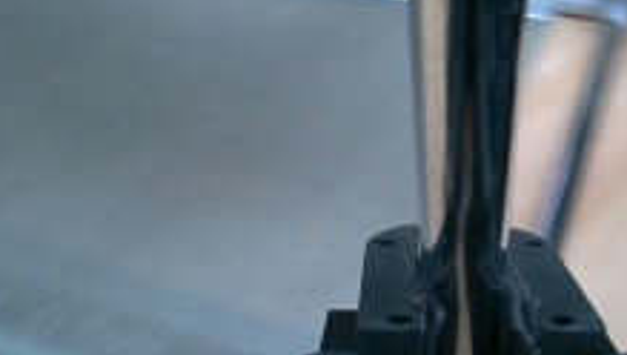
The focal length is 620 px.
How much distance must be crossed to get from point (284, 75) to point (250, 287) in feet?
0.408

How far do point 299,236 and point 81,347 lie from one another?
0.072 m

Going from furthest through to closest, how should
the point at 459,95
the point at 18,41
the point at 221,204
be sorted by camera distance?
1. the point at 18,41
2. the point at 221,204
3. the point at 459,95

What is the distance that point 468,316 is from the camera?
82 millimetres

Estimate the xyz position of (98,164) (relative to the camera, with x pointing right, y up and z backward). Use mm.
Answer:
(-80, 4, -248)

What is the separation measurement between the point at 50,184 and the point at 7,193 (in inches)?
0.58

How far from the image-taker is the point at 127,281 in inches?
7.79

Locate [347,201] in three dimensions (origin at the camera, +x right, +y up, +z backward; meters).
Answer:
(0.012, -0.009, -0.216)

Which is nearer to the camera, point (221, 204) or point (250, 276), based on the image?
point (250, 276)

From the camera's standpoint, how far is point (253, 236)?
0.680ft

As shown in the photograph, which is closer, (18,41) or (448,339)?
(448,339)

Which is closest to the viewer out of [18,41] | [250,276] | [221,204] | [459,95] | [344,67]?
[459,95]

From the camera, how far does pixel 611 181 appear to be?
0.208 metres

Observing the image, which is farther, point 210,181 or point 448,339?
point 210,181

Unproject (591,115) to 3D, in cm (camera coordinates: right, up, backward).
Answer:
(11.1, 2.5, -24.0)

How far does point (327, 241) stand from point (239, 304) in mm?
36

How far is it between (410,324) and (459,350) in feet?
0.038

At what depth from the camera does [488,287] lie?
0.080m

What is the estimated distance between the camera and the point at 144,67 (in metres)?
0.304

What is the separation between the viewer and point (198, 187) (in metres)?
0.231

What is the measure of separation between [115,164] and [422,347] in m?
0.193

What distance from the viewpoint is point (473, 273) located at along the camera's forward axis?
79mm

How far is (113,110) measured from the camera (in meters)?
0.277
